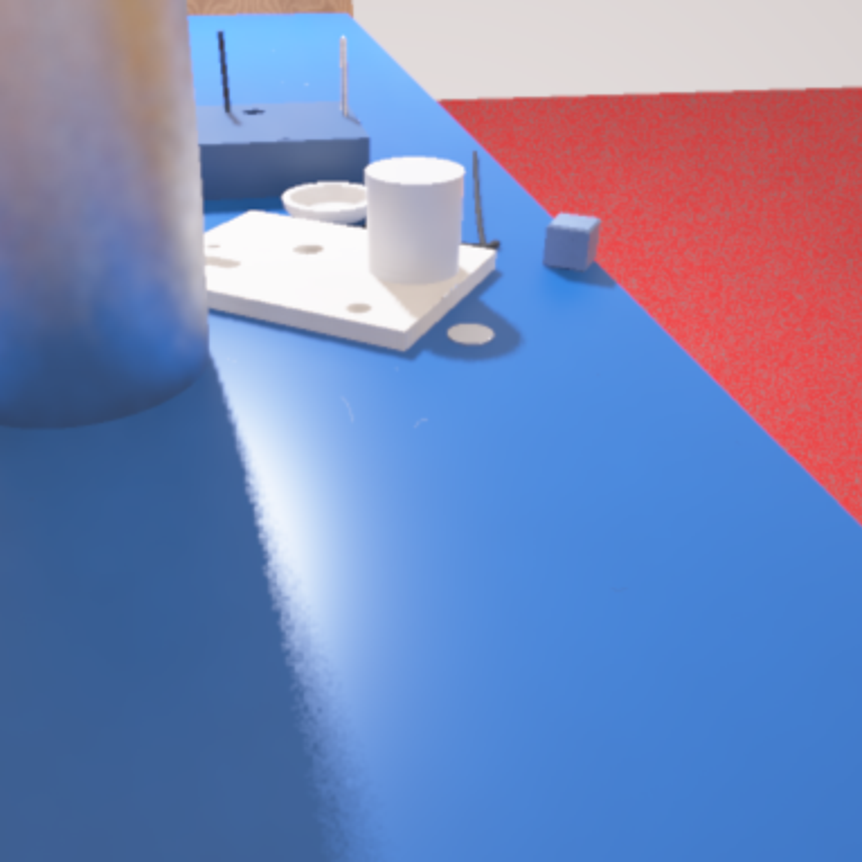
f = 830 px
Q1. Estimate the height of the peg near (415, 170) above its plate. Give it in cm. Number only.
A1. 5.4

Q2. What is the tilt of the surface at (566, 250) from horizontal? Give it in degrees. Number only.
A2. 90

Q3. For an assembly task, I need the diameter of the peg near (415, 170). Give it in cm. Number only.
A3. 5.2

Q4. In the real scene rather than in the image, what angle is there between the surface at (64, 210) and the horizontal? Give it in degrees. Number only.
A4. 87

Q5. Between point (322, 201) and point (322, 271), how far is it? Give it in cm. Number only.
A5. 15.4

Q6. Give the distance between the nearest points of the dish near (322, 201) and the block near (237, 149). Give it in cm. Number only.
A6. 2.3

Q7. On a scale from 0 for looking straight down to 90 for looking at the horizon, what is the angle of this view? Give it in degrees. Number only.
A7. 58

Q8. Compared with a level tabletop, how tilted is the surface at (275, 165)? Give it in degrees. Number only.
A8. 90

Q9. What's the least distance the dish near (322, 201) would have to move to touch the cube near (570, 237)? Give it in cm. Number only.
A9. 12.8

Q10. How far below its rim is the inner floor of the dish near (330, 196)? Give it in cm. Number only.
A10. 1.1

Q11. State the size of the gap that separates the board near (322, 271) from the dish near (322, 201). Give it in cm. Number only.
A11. 0.9

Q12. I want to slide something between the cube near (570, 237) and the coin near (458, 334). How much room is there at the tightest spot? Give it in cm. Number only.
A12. 9.8

